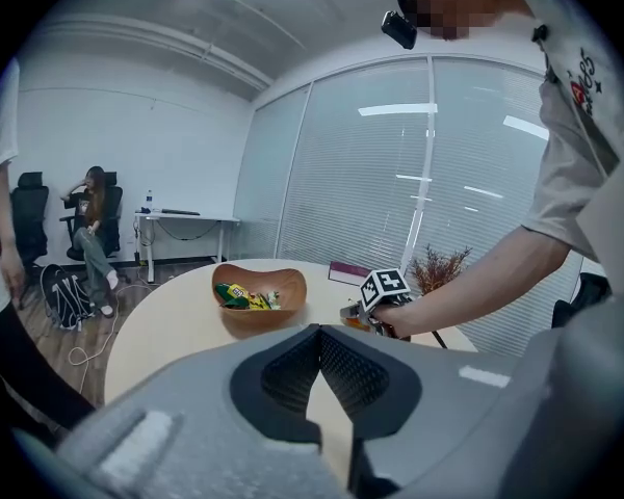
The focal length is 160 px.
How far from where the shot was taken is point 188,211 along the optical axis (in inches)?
65.72

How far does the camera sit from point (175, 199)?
5.165 feet

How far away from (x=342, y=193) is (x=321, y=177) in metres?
0.241

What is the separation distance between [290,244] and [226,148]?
1.707 metres

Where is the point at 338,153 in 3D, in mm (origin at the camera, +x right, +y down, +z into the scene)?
(192, -711, 1044)

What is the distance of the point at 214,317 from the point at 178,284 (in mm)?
196

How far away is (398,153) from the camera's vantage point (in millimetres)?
790

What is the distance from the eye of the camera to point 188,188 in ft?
5.402

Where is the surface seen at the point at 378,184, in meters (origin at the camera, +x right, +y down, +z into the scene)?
(0.408, -0.405, 0.889)

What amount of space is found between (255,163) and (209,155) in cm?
69.0

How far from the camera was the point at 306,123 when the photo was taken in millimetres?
1215

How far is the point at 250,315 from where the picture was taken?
259 millimetres

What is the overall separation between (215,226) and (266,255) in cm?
104.4

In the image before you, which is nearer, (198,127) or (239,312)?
(239,312)

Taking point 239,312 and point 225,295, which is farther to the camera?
point 225,295

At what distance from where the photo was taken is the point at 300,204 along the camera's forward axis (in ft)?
4.223

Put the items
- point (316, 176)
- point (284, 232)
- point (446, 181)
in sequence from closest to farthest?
point (446, 181) → point (316, 176) → point (284, 232)

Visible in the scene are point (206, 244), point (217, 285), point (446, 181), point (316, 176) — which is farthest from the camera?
point (206, 244)

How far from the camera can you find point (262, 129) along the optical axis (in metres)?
1.645

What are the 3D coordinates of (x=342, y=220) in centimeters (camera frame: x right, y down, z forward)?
(21.0, -19.7, 105.5)

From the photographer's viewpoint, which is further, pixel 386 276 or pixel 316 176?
pixel 316 176

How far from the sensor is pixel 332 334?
91 millimetres

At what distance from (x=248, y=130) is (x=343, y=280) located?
7.987 feet
